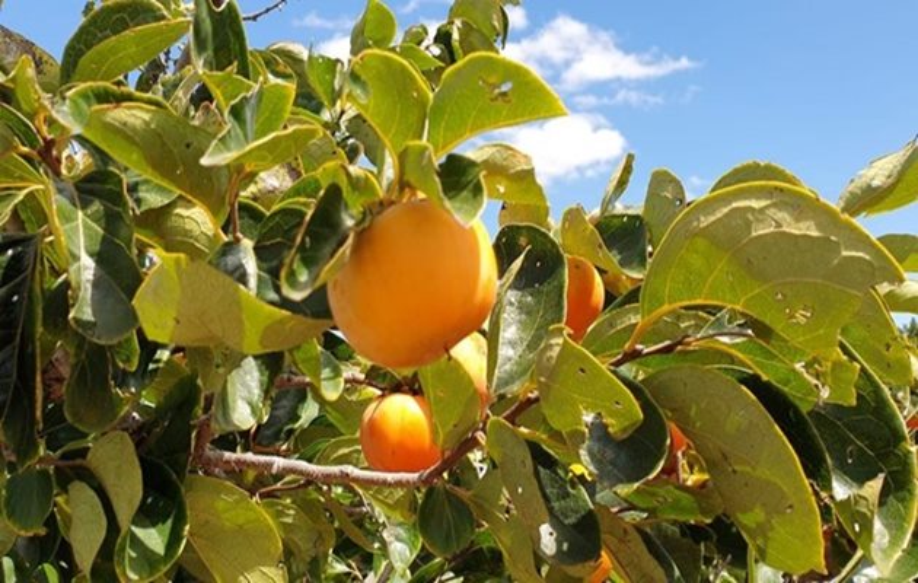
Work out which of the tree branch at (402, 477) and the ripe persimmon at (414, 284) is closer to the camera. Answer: The ripe persimmon.
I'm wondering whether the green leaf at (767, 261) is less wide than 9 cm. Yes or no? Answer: Yes.
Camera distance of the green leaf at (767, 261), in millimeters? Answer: About 666 mm.
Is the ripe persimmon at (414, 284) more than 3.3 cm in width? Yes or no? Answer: Yes.
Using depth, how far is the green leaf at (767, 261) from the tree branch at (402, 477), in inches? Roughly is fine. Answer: About 9 in.
